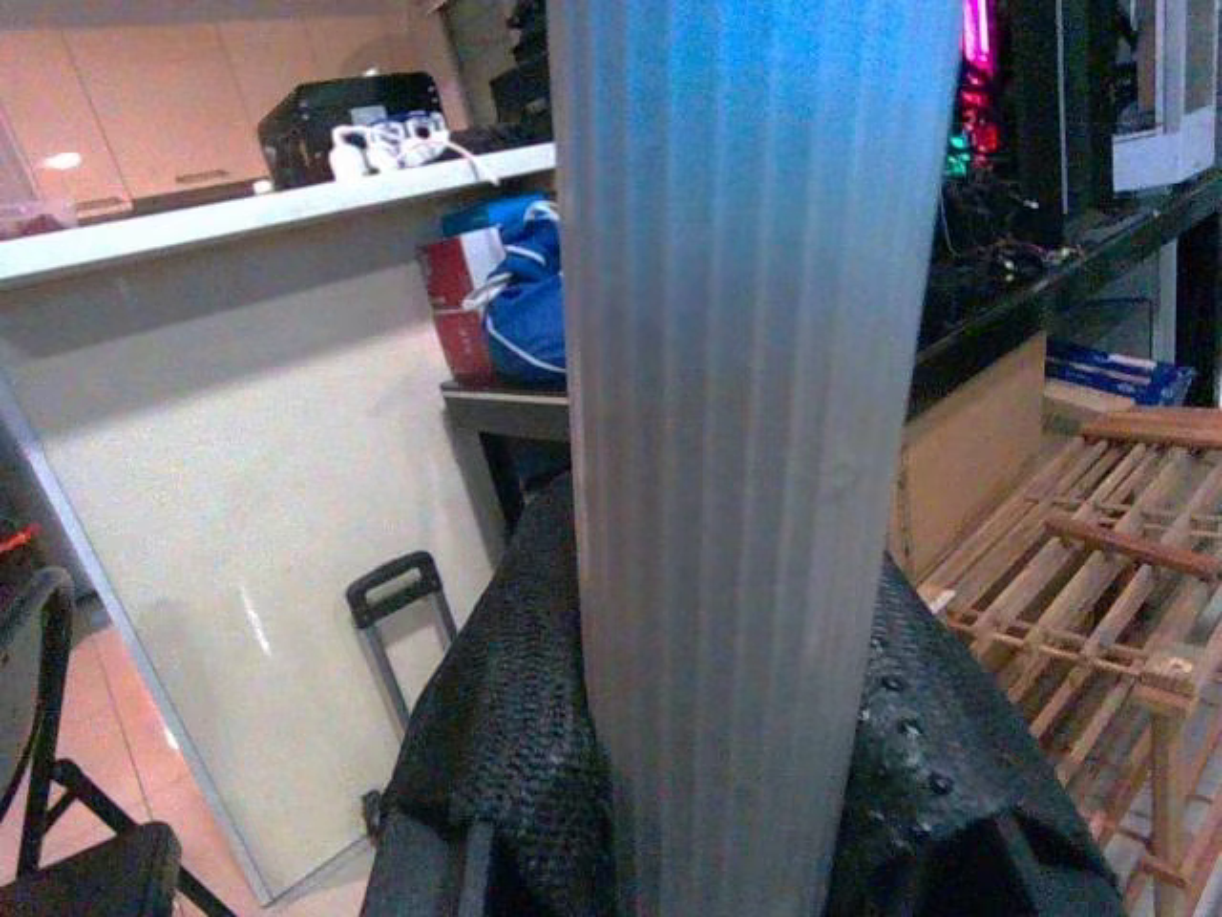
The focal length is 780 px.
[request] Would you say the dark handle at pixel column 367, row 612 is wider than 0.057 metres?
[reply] Yes.
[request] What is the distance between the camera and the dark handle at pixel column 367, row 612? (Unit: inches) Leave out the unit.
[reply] 46.2
